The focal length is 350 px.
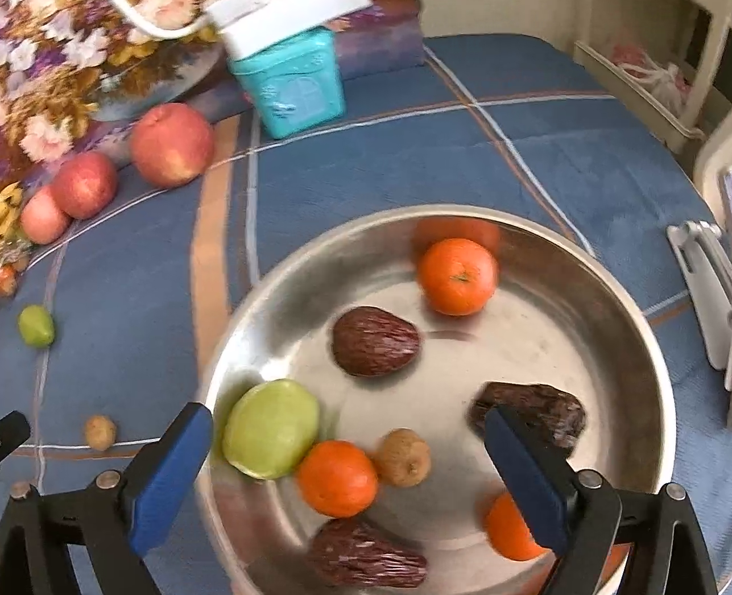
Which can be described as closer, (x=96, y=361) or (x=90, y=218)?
(x=96, y=361)

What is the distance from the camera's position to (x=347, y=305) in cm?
19.3

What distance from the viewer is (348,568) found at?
116 millimetres

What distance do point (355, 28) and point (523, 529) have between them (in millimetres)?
400

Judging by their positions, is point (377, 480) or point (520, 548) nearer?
point (520, 548)

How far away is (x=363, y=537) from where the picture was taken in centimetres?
12.5

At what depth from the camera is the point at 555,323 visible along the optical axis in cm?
17.1

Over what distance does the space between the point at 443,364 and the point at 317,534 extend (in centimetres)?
10.6

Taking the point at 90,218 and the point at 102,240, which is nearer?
the point at 102,240

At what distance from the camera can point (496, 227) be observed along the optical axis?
0.577 feet

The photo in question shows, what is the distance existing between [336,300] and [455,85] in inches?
9.94

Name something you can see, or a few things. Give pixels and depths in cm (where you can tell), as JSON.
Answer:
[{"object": "green fruit", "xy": [271, 429], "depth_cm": 14.1}, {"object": "tan fruit", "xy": [405, 457], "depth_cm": 13.8}, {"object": "stand", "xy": [705, 309]}, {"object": "steel bowl", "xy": [649, 351]}]

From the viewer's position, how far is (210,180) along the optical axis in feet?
0.869

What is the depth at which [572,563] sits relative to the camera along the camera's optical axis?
41mm

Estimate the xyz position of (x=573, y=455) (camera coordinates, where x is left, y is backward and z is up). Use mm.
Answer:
(-109, -143, -80)

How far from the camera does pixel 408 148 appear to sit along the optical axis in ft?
0.815

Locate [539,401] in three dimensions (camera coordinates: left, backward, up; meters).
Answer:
(-0.076, -0.134, -0.045)

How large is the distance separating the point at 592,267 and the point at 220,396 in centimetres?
20.0
